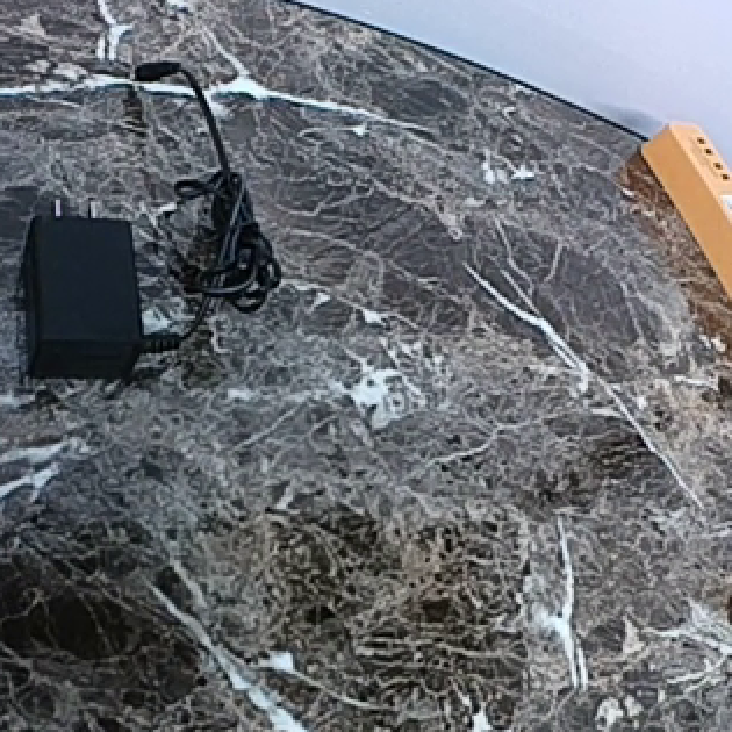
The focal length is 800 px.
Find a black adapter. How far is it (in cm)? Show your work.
Position in the image: (82, 293)
Endpoints: (22, 297), (138, 289)
Size in pixels = sqrt((138 - 22)**2 + (297 - 289)**2) = 116 px
True size ~ 3.7 cm
Distance from the camera = focal length * true size / size in pixels = 800 * 3.7 / 116 = 25.5 cm
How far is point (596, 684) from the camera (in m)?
0.294
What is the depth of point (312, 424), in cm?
28.6
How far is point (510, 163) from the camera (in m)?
0.401
